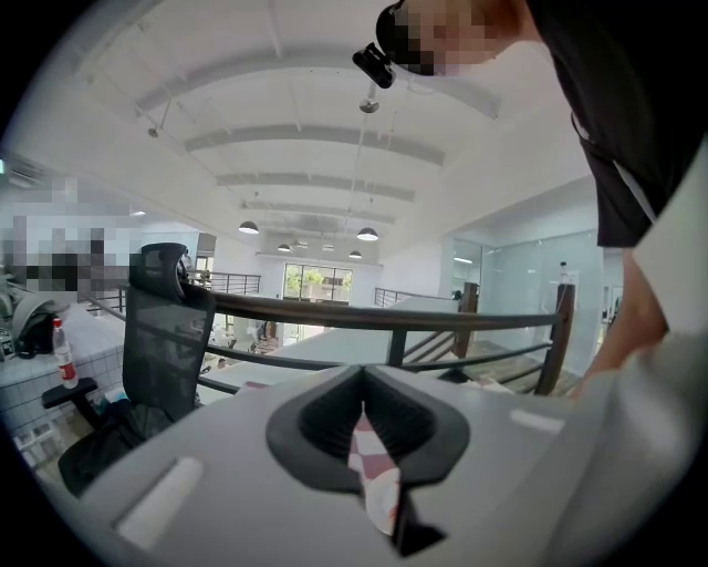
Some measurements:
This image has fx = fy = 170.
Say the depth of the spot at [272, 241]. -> I'd say 562.8 cm.
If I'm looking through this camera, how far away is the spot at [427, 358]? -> Close to 224.0 cm.
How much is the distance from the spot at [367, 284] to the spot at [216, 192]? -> Just about 533.5 cm.
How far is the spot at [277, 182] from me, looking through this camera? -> 346.4 cm, roughly.
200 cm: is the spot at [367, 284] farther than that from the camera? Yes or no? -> yes
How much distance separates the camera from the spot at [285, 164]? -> Maybe 308.0 cm.
